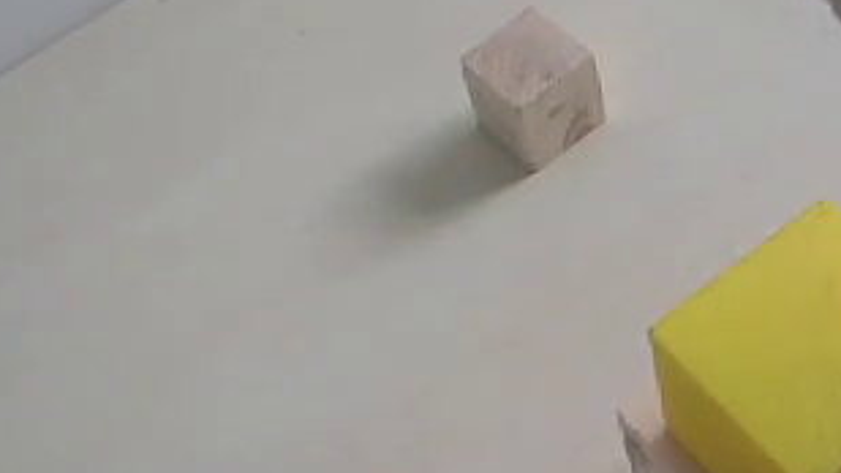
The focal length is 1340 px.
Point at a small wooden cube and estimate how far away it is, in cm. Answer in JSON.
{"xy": [534, 91], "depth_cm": 51.3}
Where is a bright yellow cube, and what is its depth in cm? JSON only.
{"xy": [826, 376], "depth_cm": 32.2}
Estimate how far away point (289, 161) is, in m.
0.570
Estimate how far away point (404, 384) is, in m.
0.506
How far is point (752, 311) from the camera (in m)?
0.333
